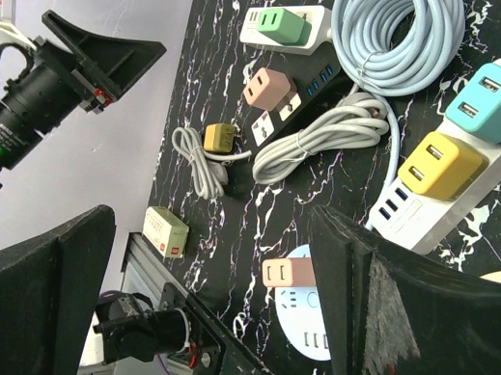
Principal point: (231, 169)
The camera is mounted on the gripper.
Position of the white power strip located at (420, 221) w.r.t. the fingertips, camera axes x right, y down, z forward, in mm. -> 153, 23, 141
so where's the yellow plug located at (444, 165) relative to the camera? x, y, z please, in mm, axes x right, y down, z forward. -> 134, -3, 237
